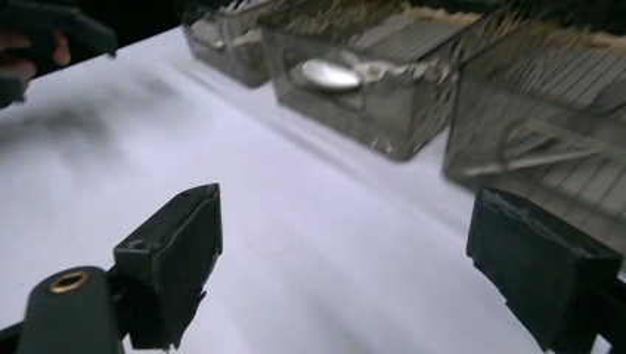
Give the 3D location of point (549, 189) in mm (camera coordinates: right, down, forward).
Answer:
(121, 6, 162)

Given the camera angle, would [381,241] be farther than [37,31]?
No

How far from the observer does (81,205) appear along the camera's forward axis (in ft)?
0.805

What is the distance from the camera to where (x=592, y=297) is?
0.061 metres

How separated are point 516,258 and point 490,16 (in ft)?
0.655

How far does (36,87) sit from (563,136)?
56.3cm

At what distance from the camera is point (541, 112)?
14.5cm

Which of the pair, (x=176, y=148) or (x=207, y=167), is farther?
(x=176, y=148)

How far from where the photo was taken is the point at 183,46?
458mm

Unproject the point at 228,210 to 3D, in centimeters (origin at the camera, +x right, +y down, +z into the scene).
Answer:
(-5.8, 2.3, 22.1)

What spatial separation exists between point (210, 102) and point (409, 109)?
8.44 inches

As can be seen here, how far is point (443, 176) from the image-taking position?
0.214 m

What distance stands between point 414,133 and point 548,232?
0.157m

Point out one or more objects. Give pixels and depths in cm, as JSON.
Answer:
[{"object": "spoon", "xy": [328, 74], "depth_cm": 24.0}]

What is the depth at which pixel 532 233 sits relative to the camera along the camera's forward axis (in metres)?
0.071

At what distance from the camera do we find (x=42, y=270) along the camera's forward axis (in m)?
0.205

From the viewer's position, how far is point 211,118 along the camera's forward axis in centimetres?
30.8

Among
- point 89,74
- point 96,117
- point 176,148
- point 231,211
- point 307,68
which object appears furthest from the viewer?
point 89,74
